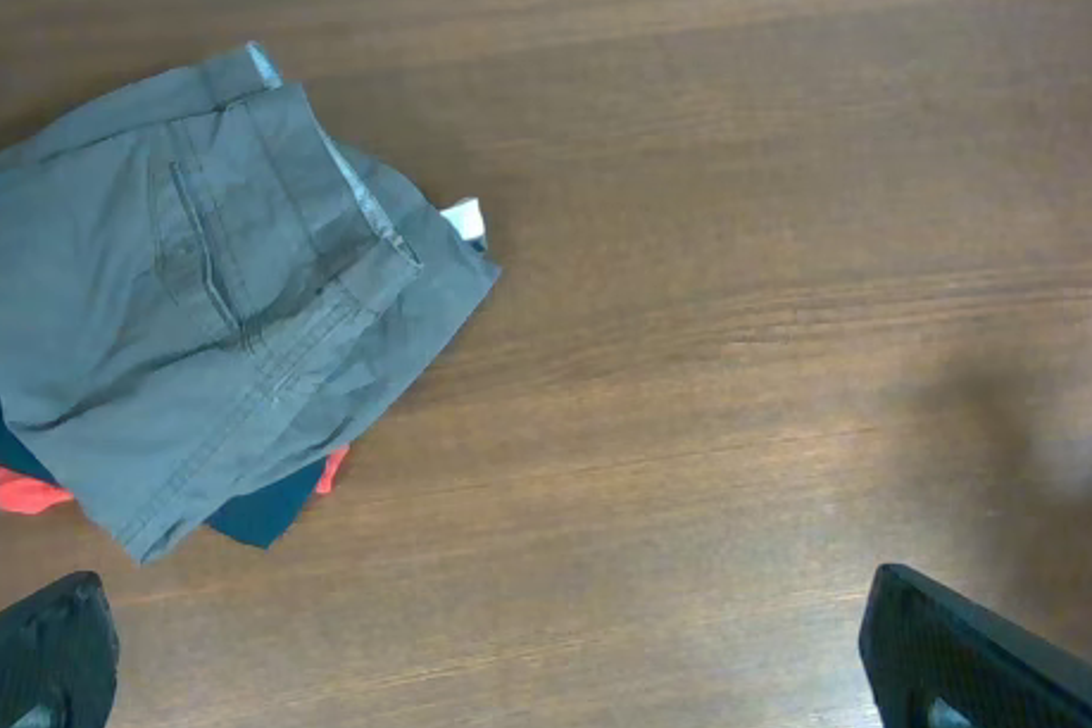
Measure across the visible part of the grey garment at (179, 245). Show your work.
Actual size ≈ 26.4 cm
Edges: (82, 108), (326, 451)
Size in the image = √((326 − 82)² + (451 − 108)²) = 421 px
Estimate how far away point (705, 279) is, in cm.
55.6
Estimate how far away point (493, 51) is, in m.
0.614
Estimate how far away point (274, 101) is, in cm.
48.5
